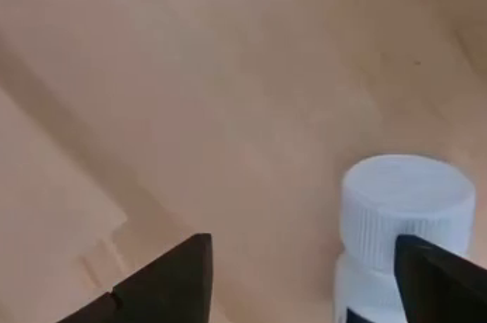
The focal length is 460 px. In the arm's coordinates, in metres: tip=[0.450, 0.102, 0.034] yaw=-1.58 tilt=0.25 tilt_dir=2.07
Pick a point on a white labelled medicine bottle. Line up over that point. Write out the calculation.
White labelled medicine bottle: pixel (390, 285)
Going straight down, the gripper lands at: (326, 179)
Offset right in the picture ~ 0.020 m
Offset up in the picture ~ -0.012 m
Picture right, in the arm's axes = (cos(yaw), sin(yaw)) = (cos(-1.58), sin(-1.58)) = (-0.009, -1.000)
Picture up, in the arm's axes = (-sin(yaw), cos(yaw)) = (1.000, -0.009)
Move = offset right * picture right + offset up * picture up = 0.020 * (-0.009, -1.000) + (-0.012) * (1.000, -0.009) = (-0.012, -0.020) m
Target = tip + move = (0.450, 0.102) + (-0.012, -0.020) = (0.438, 0.082) m
Length of the move = sqrt((-0.012)**2 + (-0.020)**2) = 0.023 m
Lined up before the move (within 0.02 m)? 0.023 >= 0.02, so no
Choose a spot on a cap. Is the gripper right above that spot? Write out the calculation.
Cap: pixel (404, 205)
Going straight down, the gripper lands at: (326, 179)
Offset right in the picture ~ 0.021 m
Offset up in the picture ~ 0.009 m, after correcting for the viewing angle (in raw pixels, the point is below the landing spot)
Picture right, in the arm's axes = (cos(yaw), sin(yaw)) = (cos(-1.58), sin(-1.58)) = (-0.009, -1.000)
Picture up, in the arm's axes = (-sin(yaw), cos(yaw)) = (1.000, -0.009)
Move = offset right * picture right + offset up * picture up = 0.021 * (-0.009, -1.000) + 0.009 * (1.000, -0.009) = (0.009, -0.021) m
Target = tip + move = (0.450, 0.102) + (0.009, -0.021) = (0.459, 0.081) m
Length of the move = sqrt(0.009**2 + (-0.021)**2) = 0.023 m
Lined up (within 0.02 m)? 0.023 >= 0.02, so no
